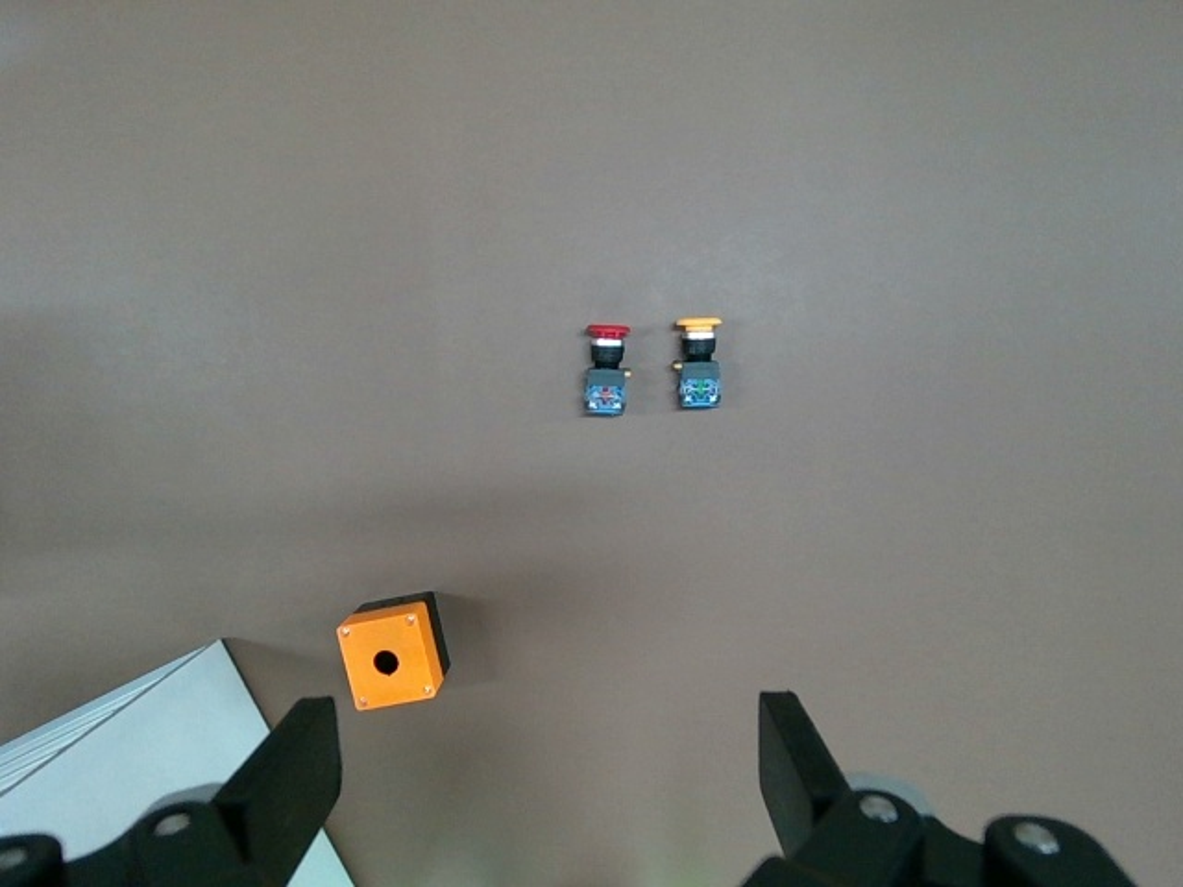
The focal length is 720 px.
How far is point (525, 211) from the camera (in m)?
0.630
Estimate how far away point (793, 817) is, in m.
0.125
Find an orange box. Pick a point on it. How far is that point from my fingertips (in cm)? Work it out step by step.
Where the fingertips would meet: pixel (548, 706), depth ≈ 16.4 cm
Orange box: pixel (392, 638), depth ≈ 61.0 cm
Forward = object depth − fingertip depth = 61.0 − 16.4 = 44.6 cm
Right of the fingertips ≈ -16.3 cm
Down from the fingertips ≈ 10.4 cm
Total distance = √(forward² + right² + down²) = √(44.6² + (-16.3)² + 10.4²) = 48.6 cm
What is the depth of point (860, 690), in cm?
67.3
